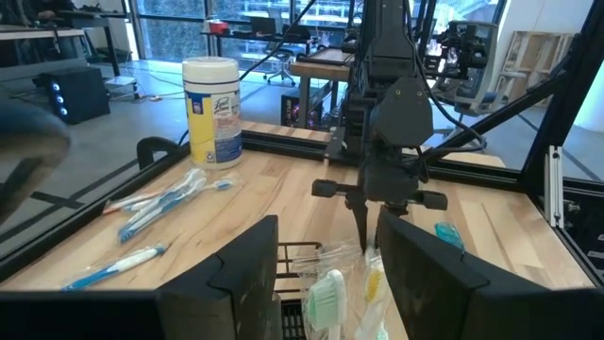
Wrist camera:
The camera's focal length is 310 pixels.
> Going 200 mm along the direction the fingers point: short of the toothbrush near x=143, y=255 still?
yep
> Tell me whether the toothbrush near x=143, y=255 is left or right of the end effector.
left
> Up or down relative to the camera picture to get the arm pointing at the toothbrush near x=143, y=255?
down
